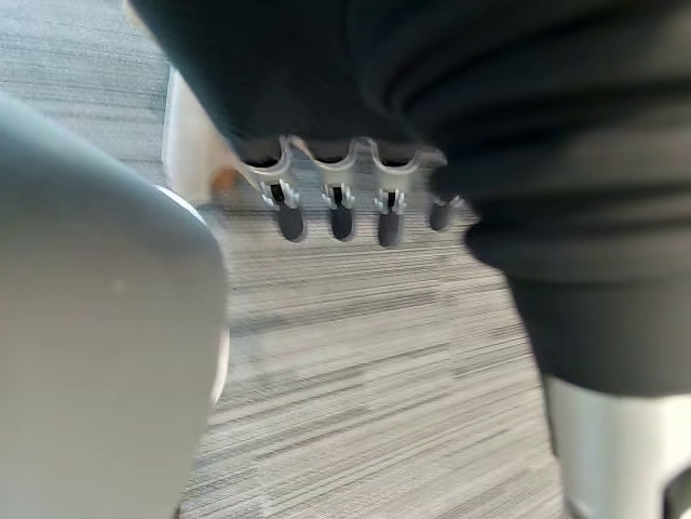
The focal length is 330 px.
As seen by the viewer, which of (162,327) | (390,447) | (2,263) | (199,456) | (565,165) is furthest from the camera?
(390,447)

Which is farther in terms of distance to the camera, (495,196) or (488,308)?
(488,308)

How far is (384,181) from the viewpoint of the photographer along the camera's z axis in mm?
150

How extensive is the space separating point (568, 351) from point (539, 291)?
13 millimetres

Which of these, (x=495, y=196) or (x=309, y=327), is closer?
(x=495, y=196)

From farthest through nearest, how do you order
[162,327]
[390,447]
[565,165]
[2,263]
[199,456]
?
[390,447], [199,456], [162,327], [2,263], [565,165]

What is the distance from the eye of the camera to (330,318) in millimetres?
639

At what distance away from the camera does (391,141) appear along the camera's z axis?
90 mm

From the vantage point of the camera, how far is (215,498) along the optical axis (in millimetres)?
543

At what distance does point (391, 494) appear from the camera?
2.180ft

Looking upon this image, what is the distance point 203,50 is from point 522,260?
0.075 metres

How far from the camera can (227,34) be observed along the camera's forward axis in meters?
0.062

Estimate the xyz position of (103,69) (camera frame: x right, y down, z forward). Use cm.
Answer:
(-37.4, -29.6, 48.5)

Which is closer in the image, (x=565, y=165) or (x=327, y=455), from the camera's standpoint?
(x=565, y=165)

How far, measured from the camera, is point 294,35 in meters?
0.061

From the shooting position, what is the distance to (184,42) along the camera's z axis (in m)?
0.066

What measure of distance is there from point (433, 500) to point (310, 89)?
0.846m

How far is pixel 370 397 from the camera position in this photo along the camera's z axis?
661 millimetres

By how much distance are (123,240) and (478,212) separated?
4.85 inches

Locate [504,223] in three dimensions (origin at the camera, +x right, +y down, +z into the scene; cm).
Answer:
(2.8, -0.9, 6.2)

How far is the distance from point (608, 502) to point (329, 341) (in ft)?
1.931

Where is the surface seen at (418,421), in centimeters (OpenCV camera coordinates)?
(13.7, 32.5, 70.1)

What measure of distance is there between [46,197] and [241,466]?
1.923 feet
